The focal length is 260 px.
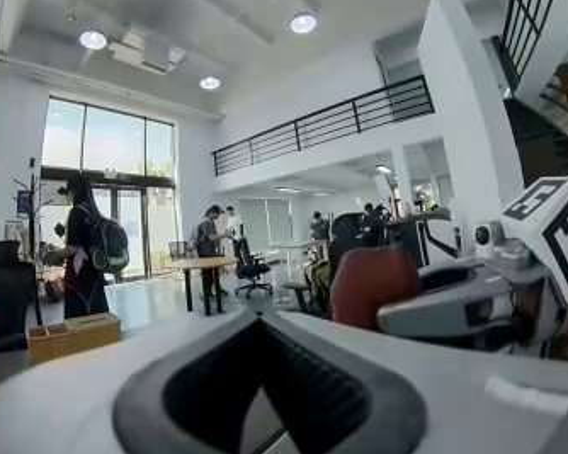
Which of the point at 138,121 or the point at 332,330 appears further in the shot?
the point at 138,121

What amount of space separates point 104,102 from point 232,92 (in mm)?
3809

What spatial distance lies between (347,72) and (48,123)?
7.487 metres

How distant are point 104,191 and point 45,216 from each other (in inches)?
64.61

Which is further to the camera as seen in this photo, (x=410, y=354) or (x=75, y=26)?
(x=75, y=26)

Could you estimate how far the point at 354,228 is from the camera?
1892 mm

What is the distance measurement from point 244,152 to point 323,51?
3471 millimetres

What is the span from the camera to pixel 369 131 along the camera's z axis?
495.0 cm

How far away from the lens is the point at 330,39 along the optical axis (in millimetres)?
5055

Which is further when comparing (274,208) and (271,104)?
(274,208)

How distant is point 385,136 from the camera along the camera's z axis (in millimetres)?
4772

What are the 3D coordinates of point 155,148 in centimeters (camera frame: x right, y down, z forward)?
(-380.5, -225.6, 676.7)

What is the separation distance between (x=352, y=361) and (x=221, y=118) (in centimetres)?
837.5

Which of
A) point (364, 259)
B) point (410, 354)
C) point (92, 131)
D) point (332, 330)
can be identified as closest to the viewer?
point (410, 354)

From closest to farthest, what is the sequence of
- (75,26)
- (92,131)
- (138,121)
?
(75,26)
(92,131)
(138,121)

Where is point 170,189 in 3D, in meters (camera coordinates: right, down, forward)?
(-3.291, -1.035, 6.968)

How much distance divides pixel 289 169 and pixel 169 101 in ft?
13.507

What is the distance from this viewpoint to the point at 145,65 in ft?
16.043

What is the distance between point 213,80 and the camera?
6551 millimetres

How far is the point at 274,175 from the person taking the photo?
6.477 m

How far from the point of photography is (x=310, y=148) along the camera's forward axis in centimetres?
582.1

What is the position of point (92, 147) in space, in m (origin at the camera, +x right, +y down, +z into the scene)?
(-5.030, -1.970, 5.436)

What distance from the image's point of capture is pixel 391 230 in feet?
8.085
